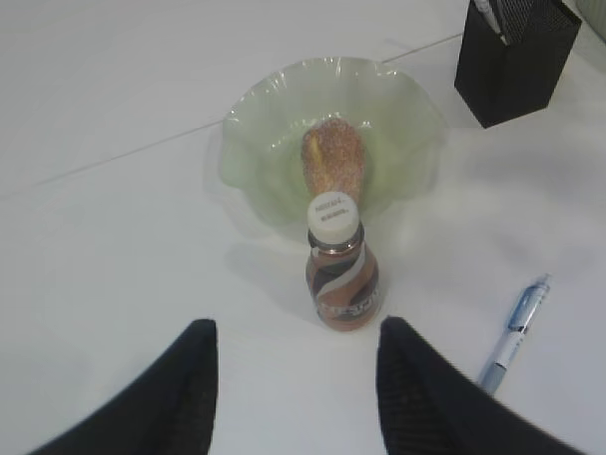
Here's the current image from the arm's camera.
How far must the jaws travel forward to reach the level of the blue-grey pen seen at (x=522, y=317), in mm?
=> About 253 mm along the axis.
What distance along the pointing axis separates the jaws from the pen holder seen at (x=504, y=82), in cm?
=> Still 38.3 cm.
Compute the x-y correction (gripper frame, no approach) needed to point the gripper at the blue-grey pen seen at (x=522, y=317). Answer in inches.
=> Shift 7.5 in right and 5.7 in down.
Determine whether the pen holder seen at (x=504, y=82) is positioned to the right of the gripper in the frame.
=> Yes
